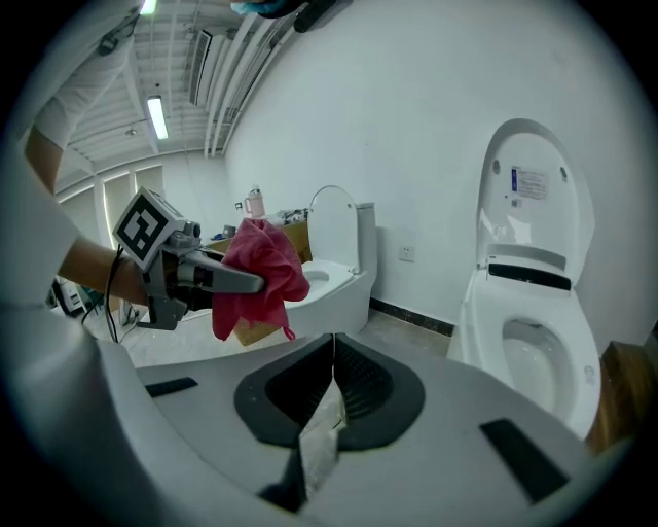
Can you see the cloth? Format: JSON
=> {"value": true}
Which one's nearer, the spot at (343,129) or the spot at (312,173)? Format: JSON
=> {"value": "spot at (343,129)"}
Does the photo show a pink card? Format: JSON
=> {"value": false}
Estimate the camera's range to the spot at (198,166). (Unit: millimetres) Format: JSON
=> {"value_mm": 2700}
